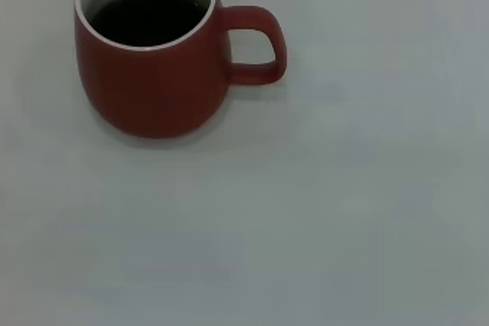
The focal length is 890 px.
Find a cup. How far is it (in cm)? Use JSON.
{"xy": [155, 59], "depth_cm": 48.4}
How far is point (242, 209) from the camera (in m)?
0.536
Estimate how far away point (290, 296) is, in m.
0.509
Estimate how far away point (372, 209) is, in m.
0.539
